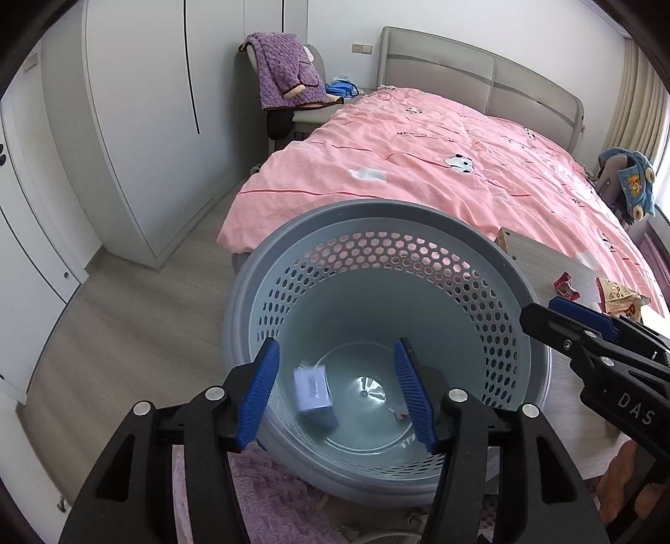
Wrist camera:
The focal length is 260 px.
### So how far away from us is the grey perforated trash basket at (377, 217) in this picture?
26.0 centimetres.

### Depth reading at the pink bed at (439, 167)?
The pink bed at (439, 167) sits about 54.5 centimetres away.

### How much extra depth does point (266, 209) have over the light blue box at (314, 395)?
24.1 centimetres.

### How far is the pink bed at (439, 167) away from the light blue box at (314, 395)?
It comes to 57.1 centimetres.

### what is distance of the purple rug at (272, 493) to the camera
Maybe 21.5 centimetres.

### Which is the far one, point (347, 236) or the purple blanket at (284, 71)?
The purple blanket at (284, 71) sits farther back.

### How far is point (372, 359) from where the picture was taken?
Close to 40.9 centimetres.

